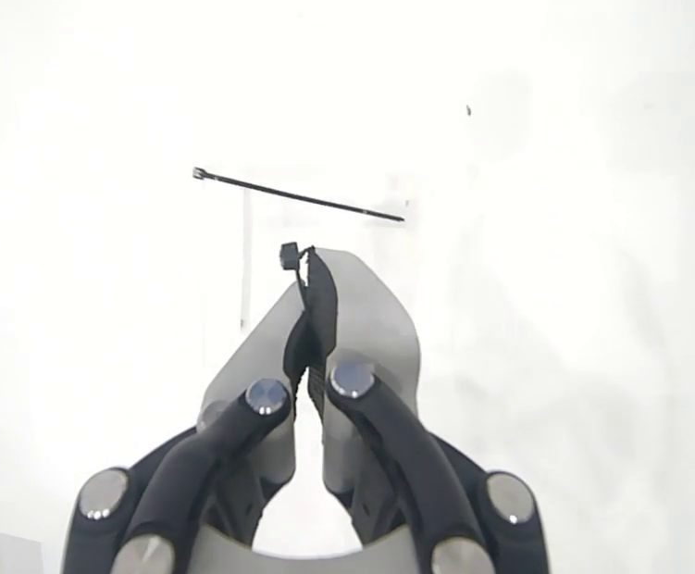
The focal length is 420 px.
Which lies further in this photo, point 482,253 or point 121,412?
point 121,412

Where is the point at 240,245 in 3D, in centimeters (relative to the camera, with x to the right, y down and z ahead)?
(-6.1, -2.3, 23.0)

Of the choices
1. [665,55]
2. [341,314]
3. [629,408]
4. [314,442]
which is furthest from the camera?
[314,442]

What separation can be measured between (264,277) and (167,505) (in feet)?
0.57

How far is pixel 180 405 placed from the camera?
0.26 meters

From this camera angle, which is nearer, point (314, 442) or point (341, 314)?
point (341, 314)

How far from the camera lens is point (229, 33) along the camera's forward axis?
206 millimetres

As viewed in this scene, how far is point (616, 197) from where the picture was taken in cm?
19.3

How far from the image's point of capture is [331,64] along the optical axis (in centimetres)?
20.2

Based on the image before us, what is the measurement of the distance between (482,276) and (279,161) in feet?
0.40

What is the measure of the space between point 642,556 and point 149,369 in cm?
29.4

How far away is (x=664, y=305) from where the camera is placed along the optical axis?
0.649ft

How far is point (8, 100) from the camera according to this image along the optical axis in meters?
0.23

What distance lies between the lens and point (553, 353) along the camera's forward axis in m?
0.21

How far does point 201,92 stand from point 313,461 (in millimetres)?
218

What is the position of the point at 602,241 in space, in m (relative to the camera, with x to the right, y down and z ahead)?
(0.121, -0.022, 0.197)

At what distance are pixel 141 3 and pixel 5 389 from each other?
26.1cm

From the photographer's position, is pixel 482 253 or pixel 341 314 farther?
pixel 482 253

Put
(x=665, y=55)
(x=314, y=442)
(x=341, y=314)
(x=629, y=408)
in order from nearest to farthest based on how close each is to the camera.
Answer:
(x=341, y=314)
(x=665, y=55)
(x=629, y=408)
(x=314, y=442)

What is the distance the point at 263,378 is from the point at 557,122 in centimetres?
18.1

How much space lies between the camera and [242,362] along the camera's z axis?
0.307ft

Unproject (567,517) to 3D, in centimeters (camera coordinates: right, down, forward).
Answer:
(11.7, 12.3, 22.5)

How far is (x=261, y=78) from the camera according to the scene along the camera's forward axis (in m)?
0.21
